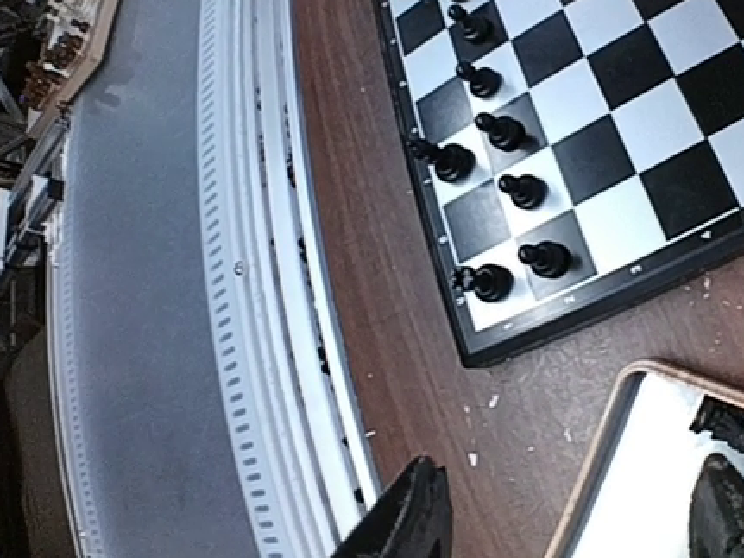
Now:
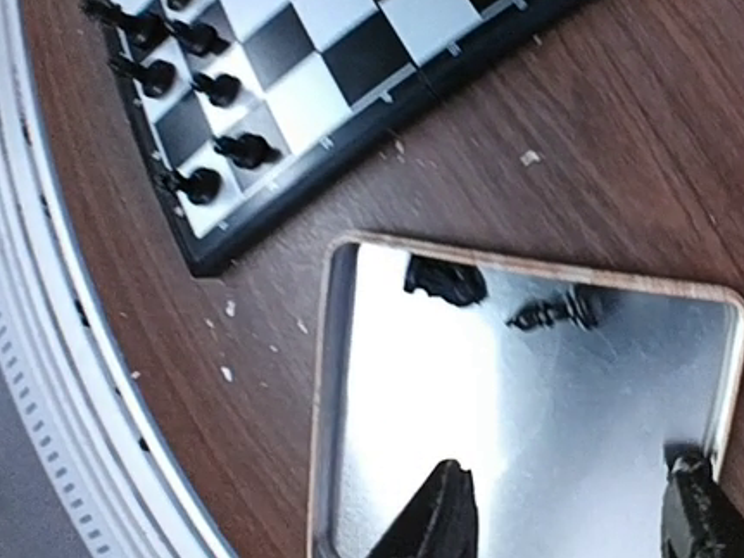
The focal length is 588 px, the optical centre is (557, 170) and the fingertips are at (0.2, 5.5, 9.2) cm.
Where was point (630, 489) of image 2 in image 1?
out of view
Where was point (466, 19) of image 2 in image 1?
out of view
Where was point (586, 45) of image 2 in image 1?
out of view
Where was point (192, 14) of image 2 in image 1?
[498, 105]
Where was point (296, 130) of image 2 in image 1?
[602, 247]
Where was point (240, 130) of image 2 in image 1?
[542, 236]
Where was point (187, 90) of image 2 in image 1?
[484, 180]
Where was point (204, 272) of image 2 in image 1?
[474, 363]
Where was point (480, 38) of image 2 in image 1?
out of view
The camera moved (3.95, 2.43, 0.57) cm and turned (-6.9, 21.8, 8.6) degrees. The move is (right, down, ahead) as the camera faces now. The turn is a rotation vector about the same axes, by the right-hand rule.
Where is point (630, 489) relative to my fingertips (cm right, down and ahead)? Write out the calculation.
Match in image 1: out of view, so can't triangulate
Depth by eye ≈ 21.7 cm
Right of the camera ≈ 3.0 cm
Down from the camera ≈ 13.2 cm
From the fingertips = (right, down, depth) - fingertips = (3.0, 13.2, 21.7) - (0.2, 5.5, 9.2) = (2.8, 7.7, 12.5) cm
Between the fingers? no
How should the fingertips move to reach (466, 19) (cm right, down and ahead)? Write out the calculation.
Match in image 1: out of view, so can't triangulate
Depth by eye ≈ 22.5 cm
Right of the camera ≈ -3.6 cm
Down from the camera ≈ -5.9 cm
From the fingertips = (right, down, depth) - fingertips = (-3.6, -5.9, 22.5) - (0.2, 5.5, 9.2) = (-3.8, -11.4, 13.3) cm
Between the fingers? no
